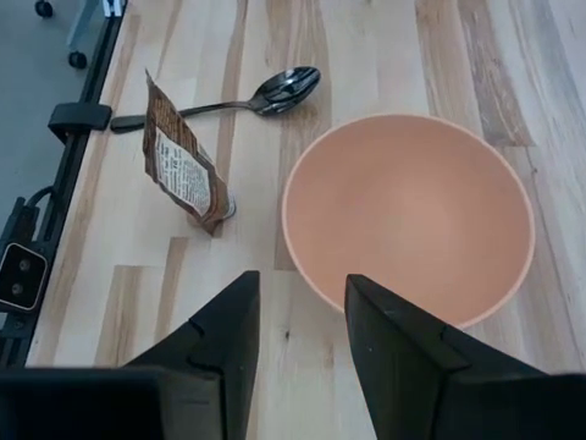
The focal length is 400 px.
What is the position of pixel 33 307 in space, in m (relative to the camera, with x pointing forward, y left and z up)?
(0.293, 0.201, -0.068)

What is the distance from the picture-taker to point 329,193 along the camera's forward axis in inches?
11.71

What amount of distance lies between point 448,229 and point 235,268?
0.536 ft

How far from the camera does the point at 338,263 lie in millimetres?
294

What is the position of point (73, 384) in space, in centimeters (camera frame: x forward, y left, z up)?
(3.3, 1.9, -1.4)

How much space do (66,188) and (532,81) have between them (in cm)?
44.0

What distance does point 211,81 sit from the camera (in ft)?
1.289

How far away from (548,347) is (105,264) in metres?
0.337

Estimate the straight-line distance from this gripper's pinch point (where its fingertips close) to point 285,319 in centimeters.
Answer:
19.5

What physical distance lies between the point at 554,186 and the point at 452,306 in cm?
16.0

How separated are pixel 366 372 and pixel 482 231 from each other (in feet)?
0.715

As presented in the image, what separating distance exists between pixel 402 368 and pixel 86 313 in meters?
0.298

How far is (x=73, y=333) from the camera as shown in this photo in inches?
11.63

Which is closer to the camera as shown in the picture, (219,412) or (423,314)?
(219,412)

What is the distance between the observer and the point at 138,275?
31.3 centimetres

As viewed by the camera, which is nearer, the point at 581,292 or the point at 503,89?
the point at 581,292

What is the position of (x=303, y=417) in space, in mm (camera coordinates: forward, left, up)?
(269, -7, -134)

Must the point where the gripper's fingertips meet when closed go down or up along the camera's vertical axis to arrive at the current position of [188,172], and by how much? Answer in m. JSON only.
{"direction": "up", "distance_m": 0.051}

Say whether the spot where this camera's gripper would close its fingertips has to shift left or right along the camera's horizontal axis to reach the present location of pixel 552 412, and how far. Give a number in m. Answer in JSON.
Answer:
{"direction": "right", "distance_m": 0.022}

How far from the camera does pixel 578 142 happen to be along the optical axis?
348 mm

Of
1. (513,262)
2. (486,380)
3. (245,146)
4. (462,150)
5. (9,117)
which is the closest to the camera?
(486,380)

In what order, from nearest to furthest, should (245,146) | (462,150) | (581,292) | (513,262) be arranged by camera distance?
(513,262) < (462,150) < (581,292) < (245,146)

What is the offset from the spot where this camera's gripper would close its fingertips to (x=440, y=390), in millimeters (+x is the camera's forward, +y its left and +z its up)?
(-50, -18, -6)

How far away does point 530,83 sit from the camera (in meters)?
0.376

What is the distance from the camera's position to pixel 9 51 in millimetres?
1600

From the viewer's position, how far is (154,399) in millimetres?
33

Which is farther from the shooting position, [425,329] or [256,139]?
[256,139]
